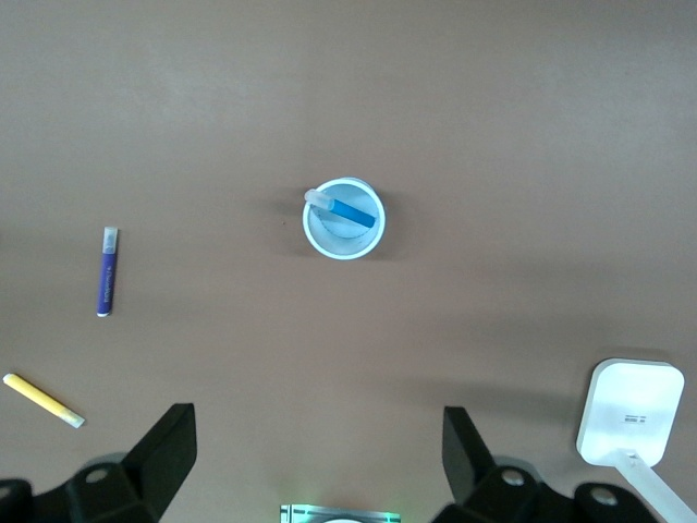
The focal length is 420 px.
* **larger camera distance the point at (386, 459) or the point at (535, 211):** point at (386, 459)
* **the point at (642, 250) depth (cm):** 55
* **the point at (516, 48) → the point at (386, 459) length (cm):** 60
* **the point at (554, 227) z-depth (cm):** 55
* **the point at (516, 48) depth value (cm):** 50
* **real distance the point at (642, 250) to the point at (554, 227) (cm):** 12
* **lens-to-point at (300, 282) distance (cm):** 59
